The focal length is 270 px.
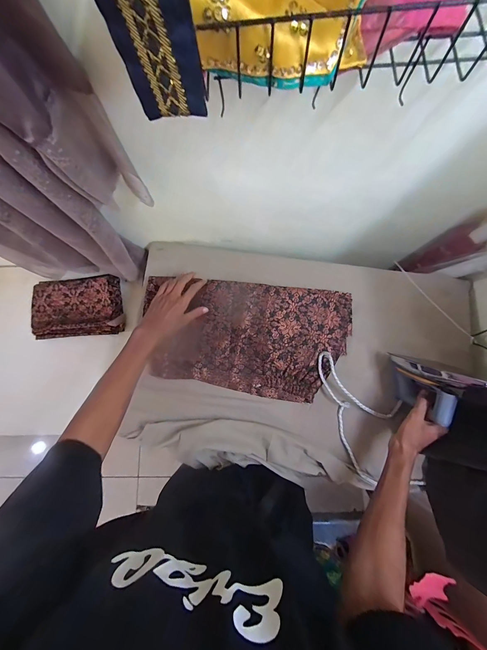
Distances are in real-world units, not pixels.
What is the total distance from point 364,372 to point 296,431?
0.219 meters

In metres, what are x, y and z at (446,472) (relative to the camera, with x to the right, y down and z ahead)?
(0.446, 0.324, 0.587)

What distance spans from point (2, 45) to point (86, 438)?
1.489ft

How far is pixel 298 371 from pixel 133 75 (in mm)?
560

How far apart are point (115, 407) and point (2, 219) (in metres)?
0.426

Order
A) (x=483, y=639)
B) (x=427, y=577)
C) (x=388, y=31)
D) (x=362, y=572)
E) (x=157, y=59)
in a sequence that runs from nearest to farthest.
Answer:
(x=157, y=59) < (x=388, y=31) < (x=362, y=572) < (x=427, y=577) < (x=483, y=639)

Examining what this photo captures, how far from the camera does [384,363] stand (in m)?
0.626

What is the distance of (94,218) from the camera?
50.7 cm

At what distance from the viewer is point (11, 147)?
1.135 ft

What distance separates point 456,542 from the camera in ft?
1.776

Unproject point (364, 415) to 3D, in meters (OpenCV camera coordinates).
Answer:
(0.265, 0.199, 0.587)

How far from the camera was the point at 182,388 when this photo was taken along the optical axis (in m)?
0.625

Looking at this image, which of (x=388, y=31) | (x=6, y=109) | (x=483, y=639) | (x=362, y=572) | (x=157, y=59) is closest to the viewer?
(x=157, y=59)

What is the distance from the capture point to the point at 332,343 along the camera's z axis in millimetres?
626

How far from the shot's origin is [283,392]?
0.618 m

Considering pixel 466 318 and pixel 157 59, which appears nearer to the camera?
pixel 157 59

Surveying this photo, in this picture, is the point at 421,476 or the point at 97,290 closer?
the point at 421,476

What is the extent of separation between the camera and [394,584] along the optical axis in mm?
366

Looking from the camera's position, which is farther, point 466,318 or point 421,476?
point 466,318

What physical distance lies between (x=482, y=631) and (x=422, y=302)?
2.559 ft

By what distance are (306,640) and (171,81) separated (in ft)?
1.497

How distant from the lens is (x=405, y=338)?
65.0 cm

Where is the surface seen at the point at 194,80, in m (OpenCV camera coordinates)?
(-0.036, -0.180, 0.196)
